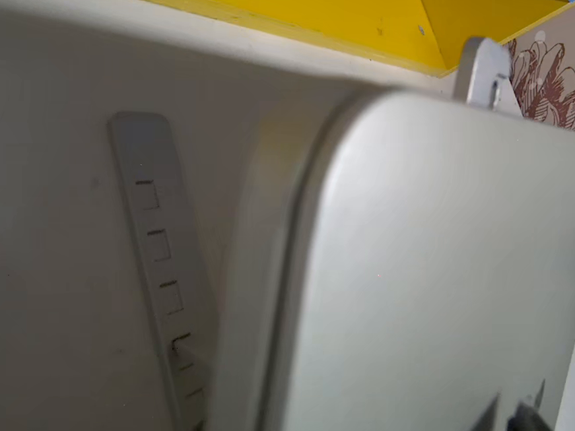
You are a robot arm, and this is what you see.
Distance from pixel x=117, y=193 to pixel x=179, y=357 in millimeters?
Somewhere around 55mm.
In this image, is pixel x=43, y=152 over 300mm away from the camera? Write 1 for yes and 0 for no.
0
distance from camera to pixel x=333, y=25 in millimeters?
Somewhere near 277mm.
